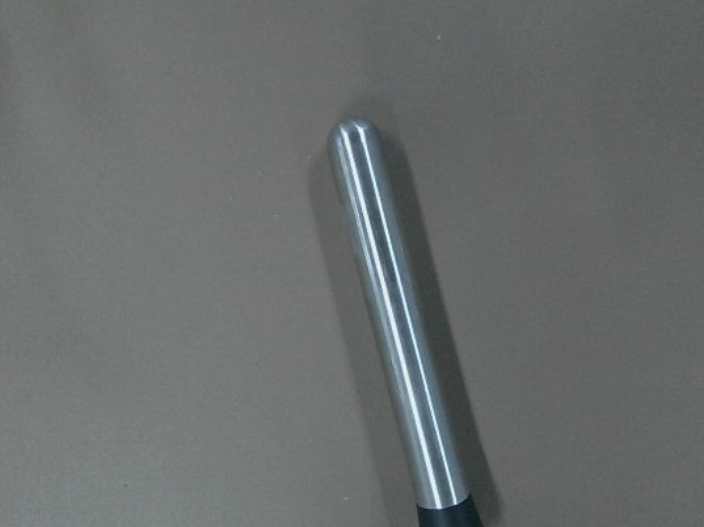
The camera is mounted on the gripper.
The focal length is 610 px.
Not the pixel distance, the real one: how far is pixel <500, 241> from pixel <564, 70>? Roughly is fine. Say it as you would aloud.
eight centimetres
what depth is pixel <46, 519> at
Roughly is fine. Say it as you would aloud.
twenty-seven centimetres
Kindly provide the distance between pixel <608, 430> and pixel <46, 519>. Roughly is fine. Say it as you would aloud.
twenty-seven centimetres
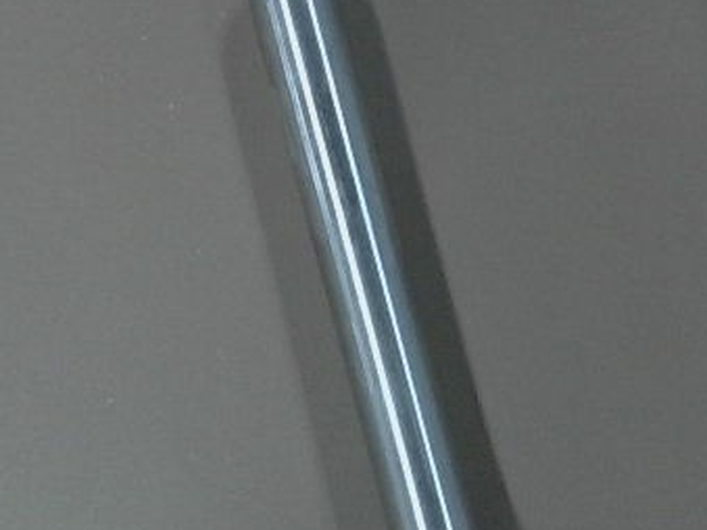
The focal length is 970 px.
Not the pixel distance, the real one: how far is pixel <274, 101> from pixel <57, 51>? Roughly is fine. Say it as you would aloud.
six centimetres
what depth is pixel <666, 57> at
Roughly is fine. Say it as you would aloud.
thirty centimetres
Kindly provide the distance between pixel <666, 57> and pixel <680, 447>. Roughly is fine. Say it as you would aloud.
twelve centimetres
